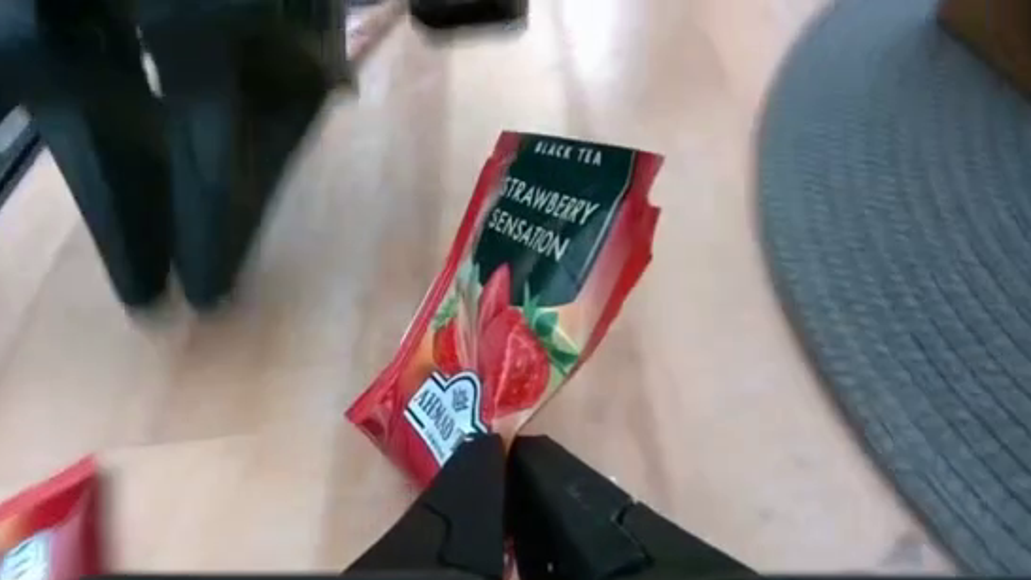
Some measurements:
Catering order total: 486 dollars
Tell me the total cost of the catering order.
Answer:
The catering order costs 486 dollars in total.
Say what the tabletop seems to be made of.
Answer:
The tabletop seems to be made of light-coloured wood.
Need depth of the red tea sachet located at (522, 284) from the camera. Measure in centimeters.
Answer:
11.7
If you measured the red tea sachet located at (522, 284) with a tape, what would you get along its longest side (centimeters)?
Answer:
7.3
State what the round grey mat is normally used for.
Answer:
Protecting the table surface
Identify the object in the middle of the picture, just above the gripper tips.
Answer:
It is a red sachet of Ahmad strawberry black tea.
